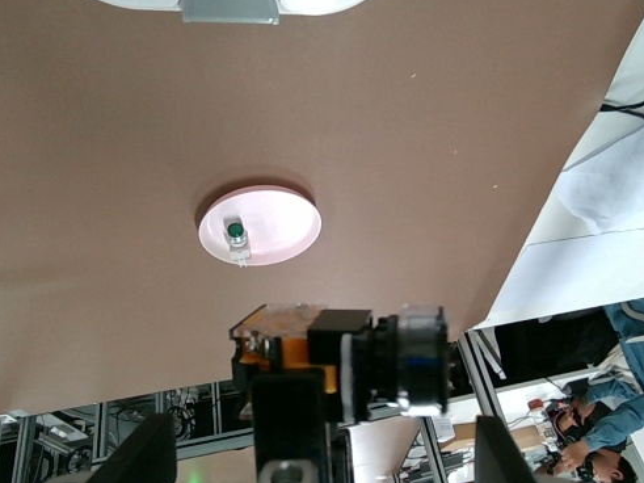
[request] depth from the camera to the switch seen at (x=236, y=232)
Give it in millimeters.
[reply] 772 millimetres.
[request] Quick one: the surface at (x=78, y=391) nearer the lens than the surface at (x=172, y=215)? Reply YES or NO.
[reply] NO.
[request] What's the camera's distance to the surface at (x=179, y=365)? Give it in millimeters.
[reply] 1139 millimetres.
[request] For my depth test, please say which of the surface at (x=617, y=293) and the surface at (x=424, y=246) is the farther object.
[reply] The surface at (x=617, y=293).
